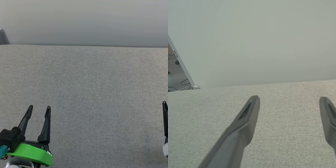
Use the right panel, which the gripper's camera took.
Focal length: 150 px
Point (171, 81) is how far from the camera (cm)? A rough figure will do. About 216 centimeters from the camera.
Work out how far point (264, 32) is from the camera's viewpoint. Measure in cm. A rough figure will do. I'd say 62 centimeters.
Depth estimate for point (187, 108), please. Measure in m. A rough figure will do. Its depth is about 0.45 meters.
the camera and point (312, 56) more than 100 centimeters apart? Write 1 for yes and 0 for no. 0
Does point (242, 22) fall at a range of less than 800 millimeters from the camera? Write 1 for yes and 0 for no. 1
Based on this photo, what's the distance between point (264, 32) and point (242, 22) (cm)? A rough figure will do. My estimate is 10 centimeters.
